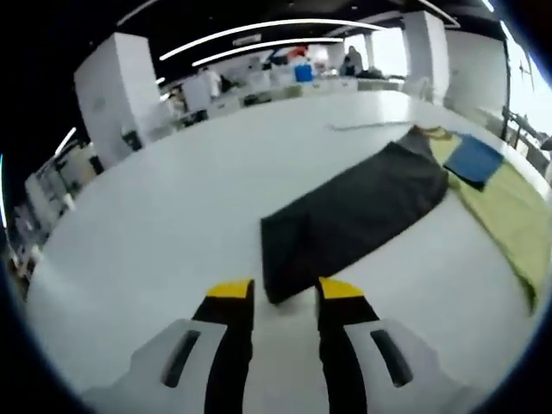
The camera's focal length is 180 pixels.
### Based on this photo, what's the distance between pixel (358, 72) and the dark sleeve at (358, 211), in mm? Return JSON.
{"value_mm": 4247}

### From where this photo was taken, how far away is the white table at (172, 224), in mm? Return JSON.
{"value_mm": 218}

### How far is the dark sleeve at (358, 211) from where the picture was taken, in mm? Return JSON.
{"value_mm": 172}

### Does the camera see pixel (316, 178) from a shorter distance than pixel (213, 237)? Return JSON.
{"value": false}

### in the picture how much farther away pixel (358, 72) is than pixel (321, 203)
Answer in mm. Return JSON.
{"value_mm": 2749}

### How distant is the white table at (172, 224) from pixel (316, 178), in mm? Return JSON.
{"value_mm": 205}

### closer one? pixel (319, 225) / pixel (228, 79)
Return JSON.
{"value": "pixel (319, 225)"}

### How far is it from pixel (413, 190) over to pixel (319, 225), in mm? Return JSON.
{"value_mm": 128}

